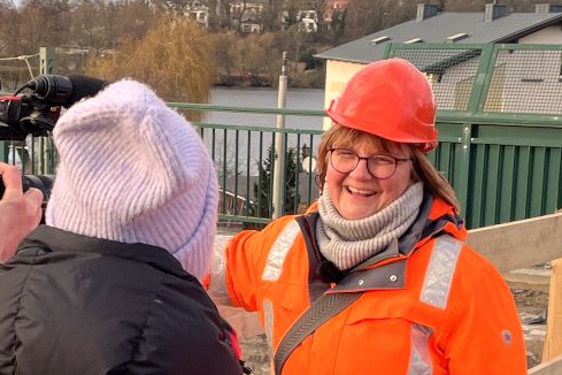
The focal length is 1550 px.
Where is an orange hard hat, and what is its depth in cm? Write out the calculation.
Location: (389, 104)
Endpoints: (343, 89), (433, 117)
Span in the image = √((433 - 343)² + (117 - 89)²) = 94 px
Physical span ≈ 23.0 cm
Depth = focal length · physical span / span in the image = 1550 · 23.0 / 94 = 379.3 cm
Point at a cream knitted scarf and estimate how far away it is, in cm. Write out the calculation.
Location: (366, 229)
Endpoints: (320, 245), (421, 205)
Span in the image = √((421 - 320)² + (245 - 205)²) = 109 px
Physical span ≈ 26.1 cm
Depth = focal length · physical span / span in the image = 1550 · 26.1 / 109 = 371.1 cm
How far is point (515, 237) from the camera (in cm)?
454.3
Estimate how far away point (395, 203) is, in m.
3.683
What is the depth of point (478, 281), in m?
3.589
